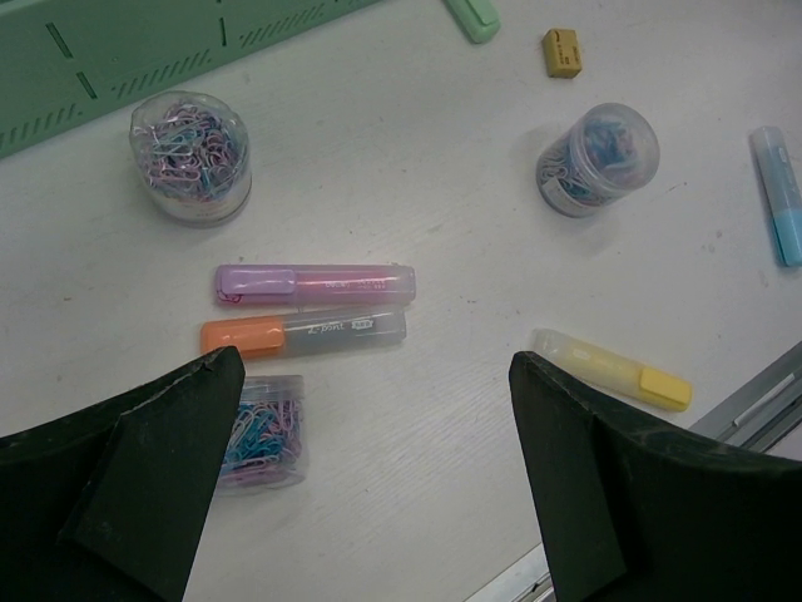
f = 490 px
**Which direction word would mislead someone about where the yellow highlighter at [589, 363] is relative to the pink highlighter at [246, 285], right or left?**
Left

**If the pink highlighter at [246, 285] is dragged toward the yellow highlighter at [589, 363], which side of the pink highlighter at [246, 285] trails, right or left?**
Left

